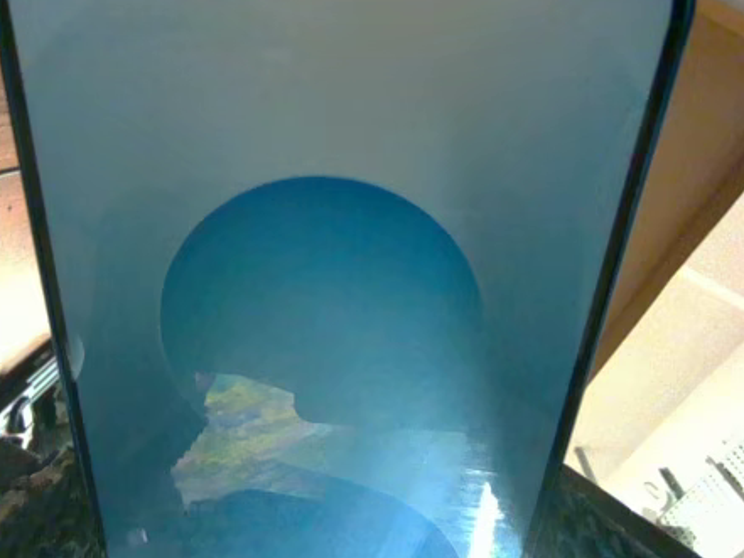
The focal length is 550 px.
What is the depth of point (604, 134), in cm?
6.8
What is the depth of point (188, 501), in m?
0.09
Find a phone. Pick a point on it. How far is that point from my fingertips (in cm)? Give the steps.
Where the fingertips would meet: at (321, 489), depth ≈ 9.5 cm
Phone: at (334, 167), depth ≈ 7.1 cm
Forward = object depth - fingertip depth = 7.1 - 9.5 = -2.4 cm
Right of the fingertips ≈ 0.2 cm
Down from the fingertips ≈ -5.0 cm
Total distance = √(forward² + right² + down²) = √((-2.4)² + 0.2² + (-5.0)²) = 5.5 cm
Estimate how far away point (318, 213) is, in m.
0.07
